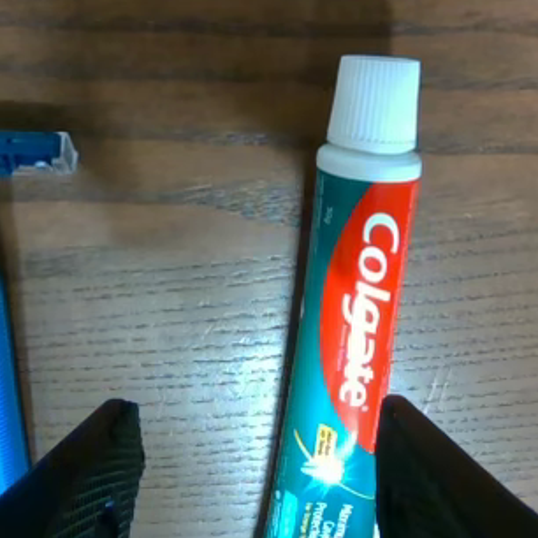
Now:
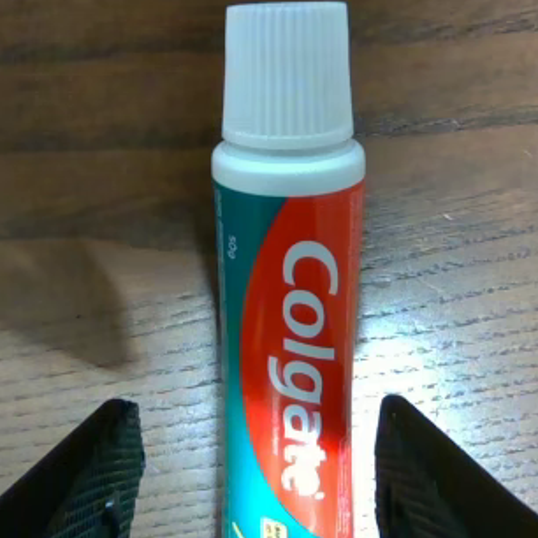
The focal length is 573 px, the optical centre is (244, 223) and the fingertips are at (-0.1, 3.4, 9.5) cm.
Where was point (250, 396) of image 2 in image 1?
[325, 325]
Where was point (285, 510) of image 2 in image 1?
[338, 418]
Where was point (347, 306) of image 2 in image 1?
[401, 263]
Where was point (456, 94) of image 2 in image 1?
[482, 128]
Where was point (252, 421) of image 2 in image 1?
[323, 344]
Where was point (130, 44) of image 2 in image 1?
[262, 74]
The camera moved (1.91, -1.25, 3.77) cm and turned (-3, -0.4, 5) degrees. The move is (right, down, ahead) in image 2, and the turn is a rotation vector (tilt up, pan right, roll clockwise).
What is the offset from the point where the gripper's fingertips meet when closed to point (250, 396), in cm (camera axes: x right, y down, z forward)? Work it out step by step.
In image 1: (325, 325)
Lens distortion: small
With the camera's turn undone = (325, 325) rotated by (3, 0.4, -5) degrees = (336, 287)
Parallax in y = 287 − 396 = -109 px
Pixels from centre = 287 − 223 = 64 px
Depth = (focal length × move down − pixels from centre × move ahead) ÷ parallax = (573 × (-1.25) − 64 × 3.77) ÷ (-109) = (-716.25 − 241.28) ÷ (-109) = -957.53 ÷ (-109) = 8.8 cm
Right of the camera = (x − centre x) × depth ÷ focal length = (250 − 244) × 8.8 ÷ 573 = 0.1 cm
Down from the camera = (y − centre y) × depth ÷ focal length = (396 − 223) × 8.8 ÷ 573 = 2.7 cm
From the fingertips = (right, down, depth) − fingertips = (0.1, 2.7, 8.8) − (-0.1, 3.4, 9.5) = (0.2, -0.7, -0.7) cm
Between the fingers? yes
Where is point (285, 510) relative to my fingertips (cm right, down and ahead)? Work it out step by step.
In image 1: (338, 418)
Lens distortion: small
With the camera's turn undone = (338, 418) rotated by (3, 0.4, -5) degrees = (356, 376)
Parallax in y = 376 − 510 = -134 px
Pixels from centre = 376 − 223 = 153 px
Depth = (focal length × move down − pixels from centre × move ahead) ÷ parallax = (573 × (-1.25) − 153 × 3.77) ÷ (-134) = (-716.25 − 576.81) ÷ (-134) = -1293.06 ÷ (-134) = 9.6 cm
Right of the camera = (x − centre x) × depth ÷ focal length = (285 − 244) × 9.6 ÷ 573 = 0.7 cm
Down from the camera = (y − centre y) × depth ÷ focal length = (510 − 223) × 9.6 ÷ 573 = 4.8 cm
From the fingertips = (right, down, depth) − fingertips = (0.7, 4.8, 9.6) − (-0.1, 3.4, 9.5) = (0.8, 1.4, 0.1) cm
Between the fingers? maybe
